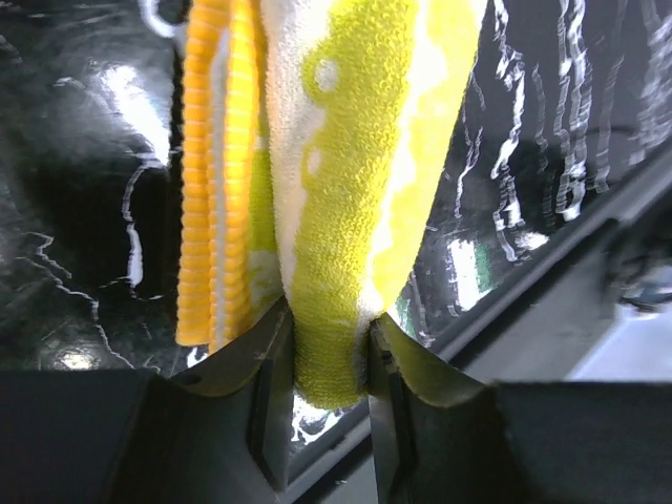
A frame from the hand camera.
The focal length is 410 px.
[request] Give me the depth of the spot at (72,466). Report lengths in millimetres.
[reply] 29
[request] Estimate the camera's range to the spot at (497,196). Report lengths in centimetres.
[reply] 21.8
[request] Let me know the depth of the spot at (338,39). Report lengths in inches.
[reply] 3.4
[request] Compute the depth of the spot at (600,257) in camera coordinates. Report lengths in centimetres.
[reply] 31.5
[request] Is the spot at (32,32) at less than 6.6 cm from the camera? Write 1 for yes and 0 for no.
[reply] 0
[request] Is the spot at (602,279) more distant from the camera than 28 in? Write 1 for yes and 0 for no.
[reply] 0
